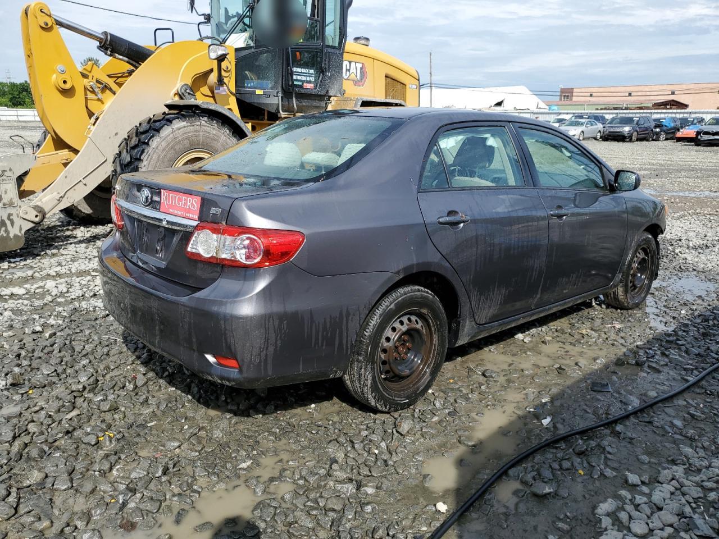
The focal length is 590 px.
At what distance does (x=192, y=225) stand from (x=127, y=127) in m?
4.55

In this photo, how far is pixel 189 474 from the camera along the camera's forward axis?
2.88 m

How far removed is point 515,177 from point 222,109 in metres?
3.95

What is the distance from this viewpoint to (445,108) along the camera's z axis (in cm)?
410

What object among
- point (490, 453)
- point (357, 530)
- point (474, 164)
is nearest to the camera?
point (357, 530)

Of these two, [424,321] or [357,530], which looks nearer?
[357,530]

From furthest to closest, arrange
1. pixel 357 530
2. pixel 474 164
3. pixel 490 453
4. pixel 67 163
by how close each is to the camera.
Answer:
pixel 67 163 > pixel 474 164 > pixel 490 453 > pixel 357 530

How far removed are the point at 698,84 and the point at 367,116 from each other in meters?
91.7

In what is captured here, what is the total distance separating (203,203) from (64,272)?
4.00m

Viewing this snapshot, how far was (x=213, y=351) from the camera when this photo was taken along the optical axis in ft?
9.22

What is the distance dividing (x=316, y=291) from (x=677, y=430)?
2.21 m

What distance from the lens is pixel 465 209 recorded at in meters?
3.51

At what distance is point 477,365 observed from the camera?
418cm

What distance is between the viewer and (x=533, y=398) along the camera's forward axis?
147 inches

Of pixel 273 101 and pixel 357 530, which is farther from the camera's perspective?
pixel 273 101

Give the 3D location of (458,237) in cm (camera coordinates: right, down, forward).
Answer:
(57, -18, 344)

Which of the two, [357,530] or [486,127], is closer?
[357,530]

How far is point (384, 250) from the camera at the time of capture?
10.1 feet

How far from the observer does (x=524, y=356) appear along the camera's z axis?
172 inches

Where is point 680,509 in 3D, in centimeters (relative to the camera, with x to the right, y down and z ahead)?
(144, 108, 266)

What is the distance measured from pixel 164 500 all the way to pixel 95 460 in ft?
1.66

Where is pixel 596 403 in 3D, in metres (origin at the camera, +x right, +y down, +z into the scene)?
(1.45, 0.83, 3.65)

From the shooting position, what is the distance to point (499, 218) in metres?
3.69
